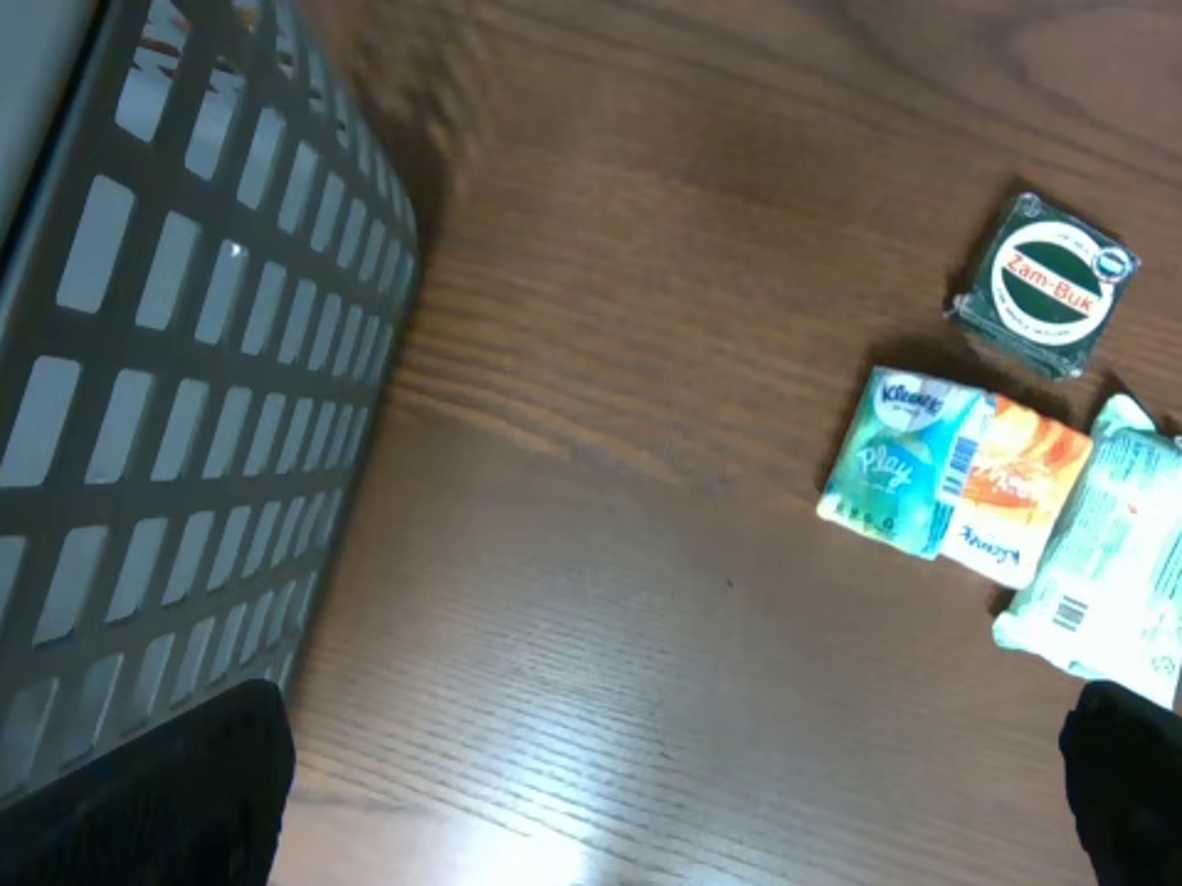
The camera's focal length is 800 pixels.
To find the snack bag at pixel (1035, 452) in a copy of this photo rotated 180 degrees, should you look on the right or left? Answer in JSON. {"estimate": "left"}
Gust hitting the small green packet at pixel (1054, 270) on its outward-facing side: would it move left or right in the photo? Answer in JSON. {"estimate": "left"}
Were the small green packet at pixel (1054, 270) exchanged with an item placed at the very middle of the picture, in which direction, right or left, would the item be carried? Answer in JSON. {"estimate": "right"}
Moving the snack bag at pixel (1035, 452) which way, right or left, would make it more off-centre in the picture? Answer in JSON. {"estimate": "right"}
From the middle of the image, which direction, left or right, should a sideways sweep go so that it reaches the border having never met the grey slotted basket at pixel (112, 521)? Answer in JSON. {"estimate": "right"}
